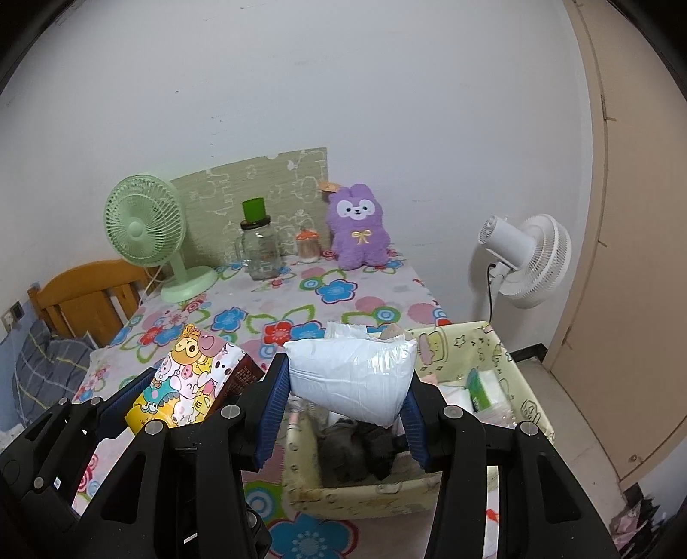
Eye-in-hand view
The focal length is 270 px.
Q1. If this photo were mirrored horizontally, which would appear on the right, the white fan at pixel (528, 258) or the white plastic-wrapped soft pack?
A. the white fan
B. the white plastic-wrapped soft pack
A1. B

Q2. Once the image is turned upside down by a half-turn rotation, is the purple plush bunny on the left or right of the green desk fan at pixel (146, 232)?
A. right
B. left
A2. B

Q3. If a gripper meant to grasp the leftmost of the green desk fan at pixel (146, 232) or the green lid in the image slipped onto the other one, which did it end up grasping?
A. the green desk fan
B. the green lid
A3. B

Q4. Is pulling the green lid to the right in the photo a way to move it away from the white fan at pixel (528, 258)?
A. no
B. yes
A4. A

